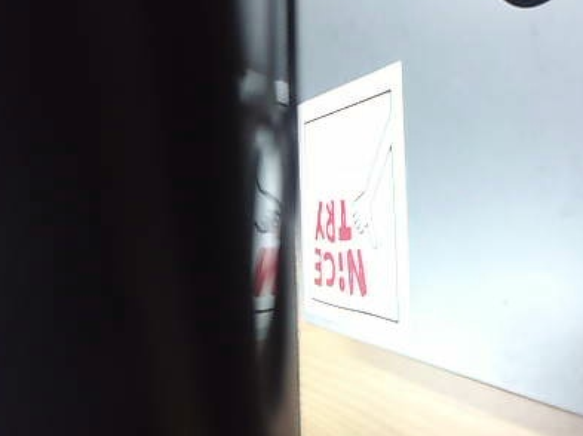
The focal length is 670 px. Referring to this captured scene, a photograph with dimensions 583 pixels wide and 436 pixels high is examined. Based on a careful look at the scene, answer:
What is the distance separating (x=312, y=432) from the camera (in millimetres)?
352

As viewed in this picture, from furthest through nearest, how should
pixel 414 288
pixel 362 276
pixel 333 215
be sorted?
pixel 333 215 > pixel 362 276 > pixel 414 288

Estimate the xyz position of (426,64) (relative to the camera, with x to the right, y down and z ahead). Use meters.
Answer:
(0.040, -0.046, 0.199)

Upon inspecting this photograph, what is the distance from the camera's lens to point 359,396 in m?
0.296

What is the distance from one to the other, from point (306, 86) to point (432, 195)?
0.106m

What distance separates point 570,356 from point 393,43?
0.114 meters

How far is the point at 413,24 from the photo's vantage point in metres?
0.205

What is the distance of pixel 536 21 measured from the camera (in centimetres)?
15.5

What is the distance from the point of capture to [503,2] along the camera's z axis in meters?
0.166

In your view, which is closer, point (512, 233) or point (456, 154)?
point (512, 233)

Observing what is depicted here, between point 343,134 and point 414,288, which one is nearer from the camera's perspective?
point 414,288

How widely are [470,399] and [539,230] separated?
0.084 meters

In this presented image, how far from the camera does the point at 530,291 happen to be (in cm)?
16.1

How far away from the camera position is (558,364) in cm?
15.4

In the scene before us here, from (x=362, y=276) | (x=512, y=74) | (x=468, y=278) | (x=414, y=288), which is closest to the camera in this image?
(x=512, y=74)

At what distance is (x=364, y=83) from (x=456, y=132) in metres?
0.059

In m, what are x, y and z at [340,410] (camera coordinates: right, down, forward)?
(0.023, 0.090, 0.316)

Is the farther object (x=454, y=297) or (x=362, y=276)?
(x=362, y=276)

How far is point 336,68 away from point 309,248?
7.7 centimetres

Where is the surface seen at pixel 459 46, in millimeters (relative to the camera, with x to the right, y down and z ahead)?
(46, -47, 184)

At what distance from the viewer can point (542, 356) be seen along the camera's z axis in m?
0.158

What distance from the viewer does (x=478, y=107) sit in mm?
177

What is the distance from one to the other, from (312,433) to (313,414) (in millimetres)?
11
